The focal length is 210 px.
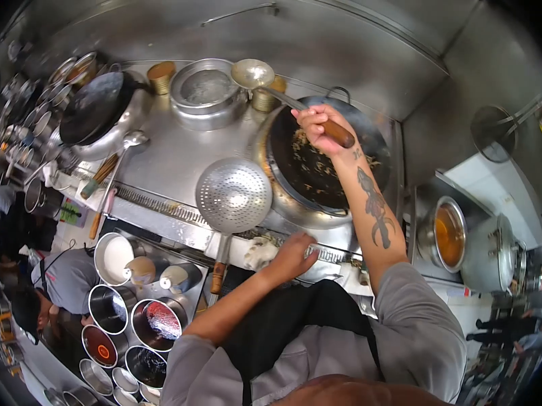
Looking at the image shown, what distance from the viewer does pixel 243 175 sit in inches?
29.65

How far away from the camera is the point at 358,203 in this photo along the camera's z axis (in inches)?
14.27

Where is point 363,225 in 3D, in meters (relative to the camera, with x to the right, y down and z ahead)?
(0.174, 0.041, 0.363)

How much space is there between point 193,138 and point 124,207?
455 mm

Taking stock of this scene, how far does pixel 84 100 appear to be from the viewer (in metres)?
0.695

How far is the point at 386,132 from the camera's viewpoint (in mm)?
740

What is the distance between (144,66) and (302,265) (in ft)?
4.225

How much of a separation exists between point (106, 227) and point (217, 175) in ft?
4.300

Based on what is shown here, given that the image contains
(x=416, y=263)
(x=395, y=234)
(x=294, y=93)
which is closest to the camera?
(x=395, y=234)

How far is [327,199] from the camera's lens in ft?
2.233

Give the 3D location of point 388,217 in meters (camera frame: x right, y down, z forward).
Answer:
(0.223, 0.027, 0.347)

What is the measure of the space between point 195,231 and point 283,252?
363 mm

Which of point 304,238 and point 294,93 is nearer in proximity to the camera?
point 304,238

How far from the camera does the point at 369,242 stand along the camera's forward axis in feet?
1.180

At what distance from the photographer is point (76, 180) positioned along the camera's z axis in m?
0.703

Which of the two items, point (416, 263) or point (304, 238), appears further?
point (416, 263)

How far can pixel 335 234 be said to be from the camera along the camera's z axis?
1359 millimetres

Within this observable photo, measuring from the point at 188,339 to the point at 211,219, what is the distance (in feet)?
1.337

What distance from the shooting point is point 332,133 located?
0.326 m

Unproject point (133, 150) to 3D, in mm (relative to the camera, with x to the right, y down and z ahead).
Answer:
(-630, -249, 785)

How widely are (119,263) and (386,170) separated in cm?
100.4

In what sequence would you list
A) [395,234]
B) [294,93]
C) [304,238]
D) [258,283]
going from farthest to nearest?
[294,93]
[304,238]
[258,283]
[395,234]

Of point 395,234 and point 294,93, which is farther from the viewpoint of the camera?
point 294,93
